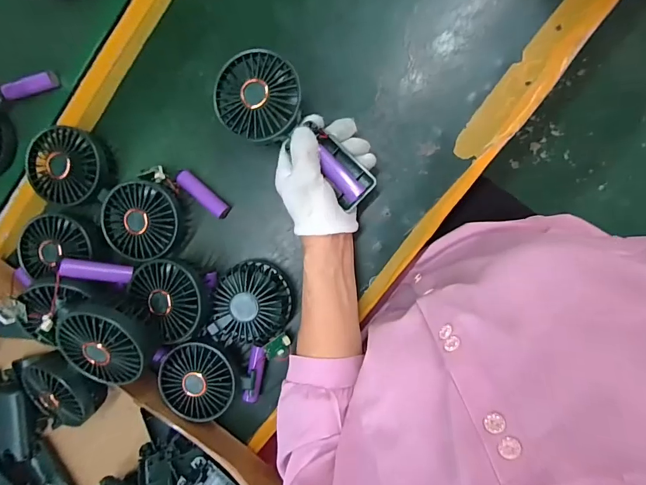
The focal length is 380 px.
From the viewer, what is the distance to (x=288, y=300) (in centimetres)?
42.3

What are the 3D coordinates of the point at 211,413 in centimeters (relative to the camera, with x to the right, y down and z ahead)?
(-12.2, 18.7, 41.8)

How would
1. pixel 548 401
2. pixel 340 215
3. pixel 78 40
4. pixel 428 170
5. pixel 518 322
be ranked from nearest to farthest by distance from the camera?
pixel 548 401 < pixel 518 322 < pixel 340 215 < pixel 428 170 < pixel 78 40

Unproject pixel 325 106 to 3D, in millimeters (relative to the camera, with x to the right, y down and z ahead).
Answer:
(2, -149, 418)

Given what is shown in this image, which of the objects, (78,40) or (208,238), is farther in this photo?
(78,40)

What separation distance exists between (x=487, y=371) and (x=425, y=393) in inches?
1.96

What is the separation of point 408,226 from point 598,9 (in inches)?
11.19

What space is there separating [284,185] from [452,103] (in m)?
0.200

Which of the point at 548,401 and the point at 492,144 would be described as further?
the point at 492,144

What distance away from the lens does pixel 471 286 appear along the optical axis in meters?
0.328

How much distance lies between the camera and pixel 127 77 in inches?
17.22

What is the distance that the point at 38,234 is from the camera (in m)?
0.426

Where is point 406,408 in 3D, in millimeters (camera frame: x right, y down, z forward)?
(63, 126, 289)

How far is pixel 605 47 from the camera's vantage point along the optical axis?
96.7 centimetres

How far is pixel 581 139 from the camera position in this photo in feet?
3.358

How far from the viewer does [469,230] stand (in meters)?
0.487

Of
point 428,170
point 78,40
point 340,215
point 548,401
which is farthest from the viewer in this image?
point 78,40

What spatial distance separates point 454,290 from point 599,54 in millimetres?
1017

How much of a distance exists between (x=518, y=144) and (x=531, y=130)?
0.049 meters

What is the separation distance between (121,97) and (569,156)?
1.083 m

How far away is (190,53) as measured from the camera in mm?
434

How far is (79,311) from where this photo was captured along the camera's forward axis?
35.5cm
